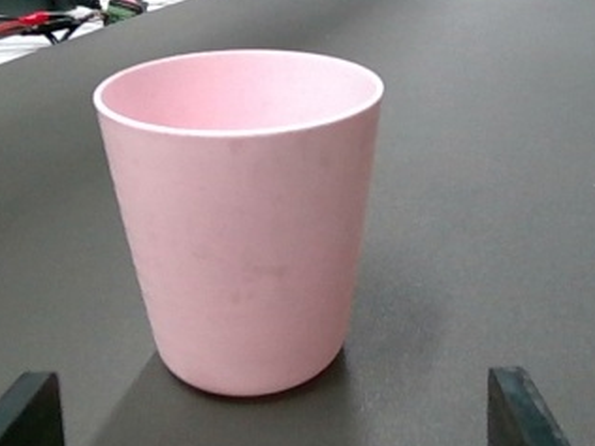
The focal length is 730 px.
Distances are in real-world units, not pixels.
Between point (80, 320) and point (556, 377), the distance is 5.8 inches.
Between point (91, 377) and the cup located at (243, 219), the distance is 3.1 inches.
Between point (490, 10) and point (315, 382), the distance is 23.4 inches.
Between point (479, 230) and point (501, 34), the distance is 14.8 inches.
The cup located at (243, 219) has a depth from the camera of 6.7 inches.
